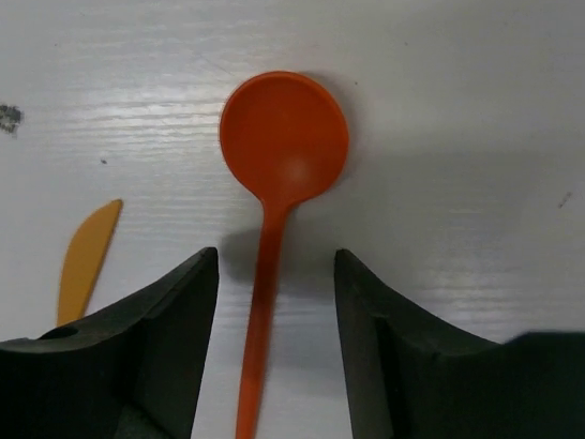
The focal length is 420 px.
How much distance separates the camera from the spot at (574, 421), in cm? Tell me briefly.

Roughly 3.0 cm.

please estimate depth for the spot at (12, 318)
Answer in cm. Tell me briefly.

It's roughly 17.6 cm from the lens.

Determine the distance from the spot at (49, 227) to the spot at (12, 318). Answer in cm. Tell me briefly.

Roughly 4.7 cm.

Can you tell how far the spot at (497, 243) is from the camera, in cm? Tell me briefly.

I'd say 14.2 cm.

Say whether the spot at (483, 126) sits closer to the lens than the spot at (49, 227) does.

Yes

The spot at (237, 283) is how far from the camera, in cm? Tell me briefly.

Maybe 15.8 cm.

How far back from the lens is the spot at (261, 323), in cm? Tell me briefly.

Estimated at 15.8 cm.

